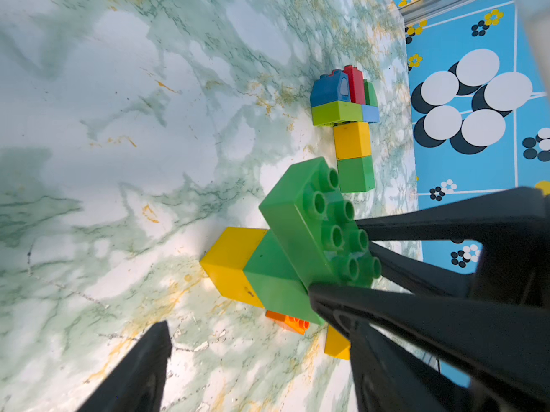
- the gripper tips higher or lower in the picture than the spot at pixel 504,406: higher
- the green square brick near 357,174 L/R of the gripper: right
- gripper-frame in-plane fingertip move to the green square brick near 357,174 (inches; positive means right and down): [4.7, 2.2]
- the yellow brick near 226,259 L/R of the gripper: left
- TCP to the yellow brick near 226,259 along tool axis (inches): 2.7
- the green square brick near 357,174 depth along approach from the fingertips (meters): 0.231
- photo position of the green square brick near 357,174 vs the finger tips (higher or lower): higher
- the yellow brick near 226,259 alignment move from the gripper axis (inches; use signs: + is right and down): [-0.7, 1.2]
